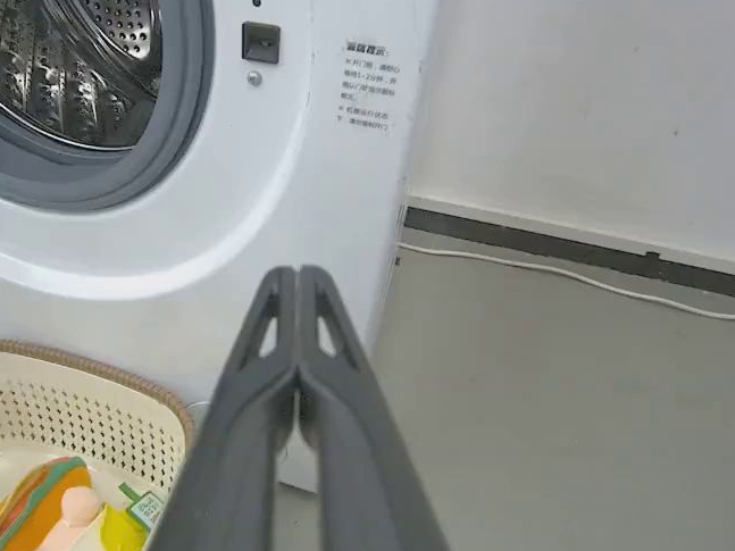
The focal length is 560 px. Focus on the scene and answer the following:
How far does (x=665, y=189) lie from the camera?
0.874 meters

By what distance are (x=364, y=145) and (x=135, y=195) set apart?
0.195m

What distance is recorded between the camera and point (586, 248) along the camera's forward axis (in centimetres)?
95.4

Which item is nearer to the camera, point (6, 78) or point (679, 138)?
point (6, 78)

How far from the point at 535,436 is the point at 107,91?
621 mm

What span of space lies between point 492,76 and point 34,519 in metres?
0.775

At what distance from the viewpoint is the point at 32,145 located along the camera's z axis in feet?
1.557

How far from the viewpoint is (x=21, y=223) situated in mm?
450

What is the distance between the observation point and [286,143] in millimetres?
347

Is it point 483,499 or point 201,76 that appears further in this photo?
point 483,499

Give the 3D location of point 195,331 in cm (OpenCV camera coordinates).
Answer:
(-14.5, 4.7, 45.7)

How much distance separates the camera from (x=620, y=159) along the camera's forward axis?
0.859 metres

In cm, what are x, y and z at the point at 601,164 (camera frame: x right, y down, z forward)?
(33.9, -16.5, 87.0)

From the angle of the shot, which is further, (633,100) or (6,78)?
(633,100)

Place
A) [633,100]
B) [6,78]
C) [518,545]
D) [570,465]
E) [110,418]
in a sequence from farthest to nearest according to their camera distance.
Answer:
[633,100] > [570,465] > [518,545] > [110,418] > [6,78]

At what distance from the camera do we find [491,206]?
954 mm

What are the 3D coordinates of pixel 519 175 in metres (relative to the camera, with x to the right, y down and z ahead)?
(0.232, -0.157, 0.908)

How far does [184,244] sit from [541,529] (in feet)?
1.619

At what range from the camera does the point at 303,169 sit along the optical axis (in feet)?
1.113

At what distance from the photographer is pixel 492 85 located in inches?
32.51

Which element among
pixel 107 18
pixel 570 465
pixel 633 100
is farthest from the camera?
pixel 633 100

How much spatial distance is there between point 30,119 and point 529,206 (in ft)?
2.411

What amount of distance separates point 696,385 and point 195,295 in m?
0.708
